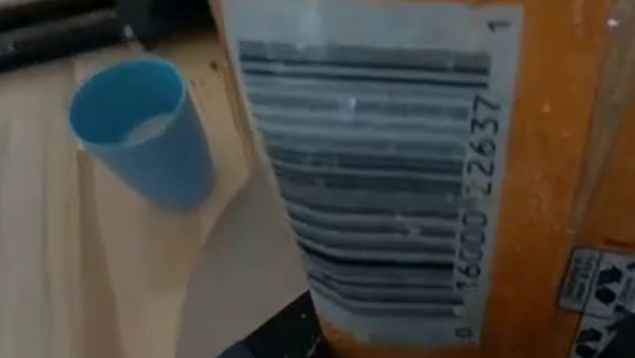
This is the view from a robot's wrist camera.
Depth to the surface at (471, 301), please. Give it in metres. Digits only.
0.065
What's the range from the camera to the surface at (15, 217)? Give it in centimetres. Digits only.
49.4
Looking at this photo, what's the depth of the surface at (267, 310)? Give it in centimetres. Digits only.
41.0
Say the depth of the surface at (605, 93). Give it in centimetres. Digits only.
4.8
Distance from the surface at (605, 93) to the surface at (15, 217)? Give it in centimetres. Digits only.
51.9
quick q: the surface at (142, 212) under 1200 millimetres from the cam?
Yes
